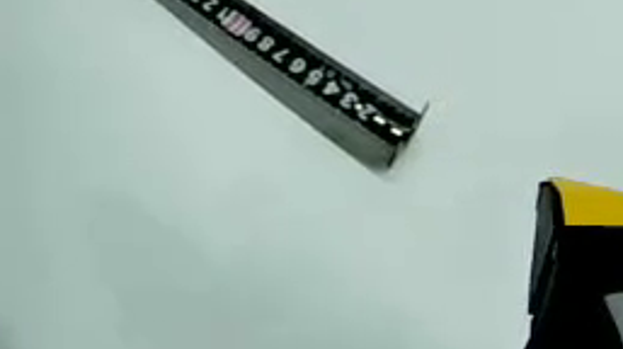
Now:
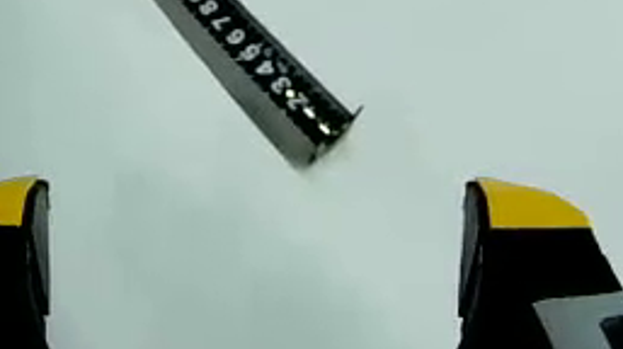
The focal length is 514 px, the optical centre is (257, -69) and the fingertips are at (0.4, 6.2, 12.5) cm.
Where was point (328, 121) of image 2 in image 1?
[398, 124]
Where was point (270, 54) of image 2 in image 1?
[333, 75]
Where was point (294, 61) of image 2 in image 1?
[357, 77]
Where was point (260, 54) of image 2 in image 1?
[324, 77]
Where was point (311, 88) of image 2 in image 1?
[377, 98]
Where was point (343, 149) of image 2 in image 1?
[415, 146]
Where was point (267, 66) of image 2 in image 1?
[333, 86]
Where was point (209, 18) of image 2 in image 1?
[269, 53]
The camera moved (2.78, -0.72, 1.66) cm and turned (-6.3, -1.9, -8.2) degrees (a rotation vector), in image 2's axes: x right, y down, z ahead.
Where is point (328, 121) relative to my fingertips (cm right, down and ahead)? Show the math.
Match in image 1: (398, 124)
Lens distortion: too large to triangulate
Estimated depth ≈ 18.8 cm
Right of the camera ≈ 2.7 cm
Down from the camera ≈ 7.4 cm
From the fingertips = (right, down, depth) - fingertips = (2.7, 7.4, 18.8) - (0.4, 6.2, 12.5) = (2.3, 1.2, 6.3) cm
Is that point where the fingertips would close? no
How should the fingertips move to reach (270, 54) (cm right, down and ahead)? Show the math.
Match in image 1: (333, 75)
Lens distortion: small
Corrected for the turn = (333, 75) rotated by (6.3, 1.9, 8.2) degrees = (331, 27)
Disparity in x = 331 - 270 = 61 px
Pixels from centre = 331 - 257 = 74 px
Depth = (focal length * move right - pixels from centre * move ahead) / disparity = (514 * 2.78 - 74 * 1.66) / 61 = (1428.92 - 122.84) / 61 = 1306.08 / 61 = 21.4 cm
Right of the camera ≈ 0.6 cm
Down from the camera ≈ 5.3 cm
From the fingertips = (right, down, depth) - fingertips = (0.6, 5.3, 21.4) - (0.4, 6.2, 12.5) = (0.2, -0.9, 8.9) cm
Is that point where the fingertips would close? no
